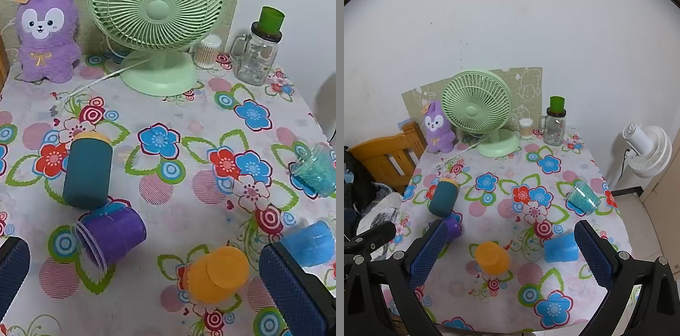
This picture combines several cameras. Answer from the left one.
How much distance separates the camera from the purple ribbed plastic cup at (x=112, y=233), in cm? Approx. 32.4cm
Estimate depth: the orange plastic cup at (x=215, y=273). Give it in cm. Approx. 29.4cm
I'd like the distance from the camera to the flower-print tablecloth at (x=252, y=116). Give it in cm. Approx. 56.7cm
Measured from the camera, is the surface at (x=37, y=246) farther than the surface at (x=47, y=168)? Nope
